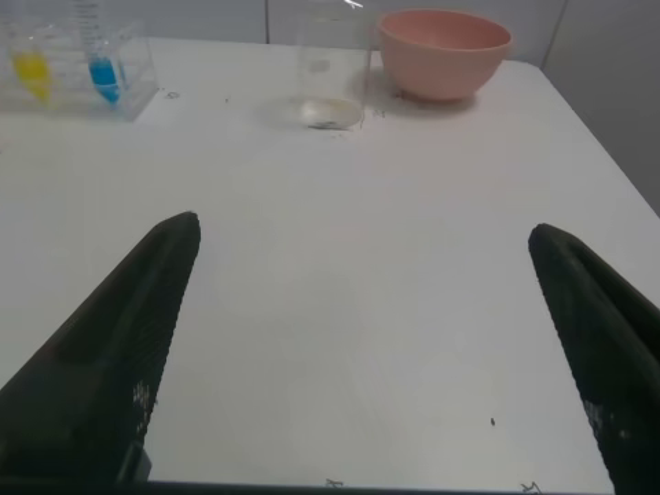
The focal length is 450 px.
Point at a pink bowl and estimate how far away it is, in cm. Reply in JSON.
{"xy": [457, 35], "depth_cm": 54.5}
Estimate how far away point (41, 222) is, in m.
0.332
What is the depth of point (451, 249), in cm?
32.7
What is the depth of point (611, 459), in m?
0.083
